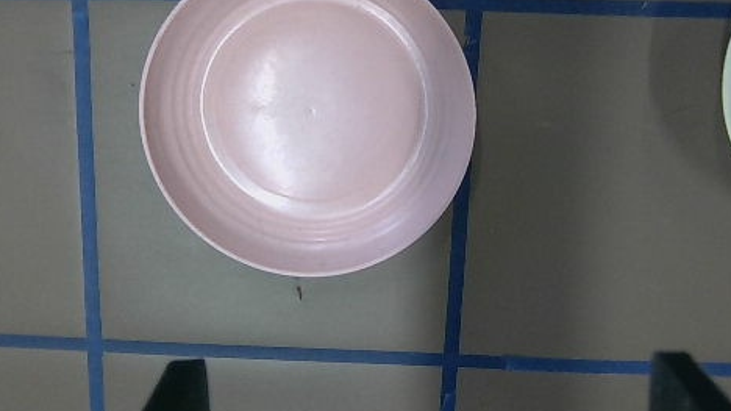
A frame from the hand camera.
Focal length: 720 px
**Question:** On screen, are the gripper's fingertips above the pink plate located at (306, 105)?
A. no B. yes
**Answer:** A

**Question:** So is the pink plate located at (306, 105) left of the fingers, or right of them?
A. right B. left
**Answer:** B

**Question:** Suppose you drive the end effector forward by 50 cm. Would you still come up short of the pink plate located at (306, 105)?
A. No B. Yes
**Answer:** A

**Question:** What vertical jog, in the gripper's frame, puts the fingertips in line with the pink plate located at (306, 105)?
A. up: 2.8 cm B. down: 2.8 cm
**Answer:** A

